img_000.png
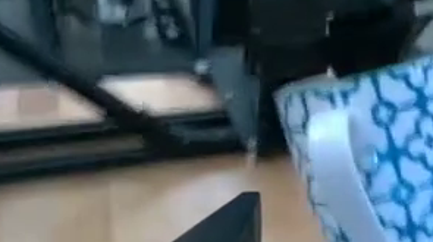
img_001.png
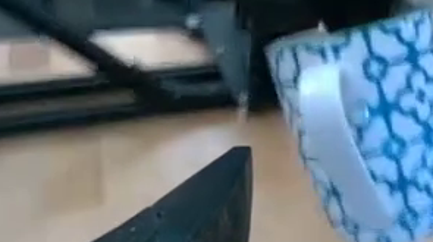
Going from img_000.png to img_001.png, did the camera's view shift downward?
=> yes
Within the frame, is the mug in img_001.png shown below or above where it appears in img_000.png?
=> above
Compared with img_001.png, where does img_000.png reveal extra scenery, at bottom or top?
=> top
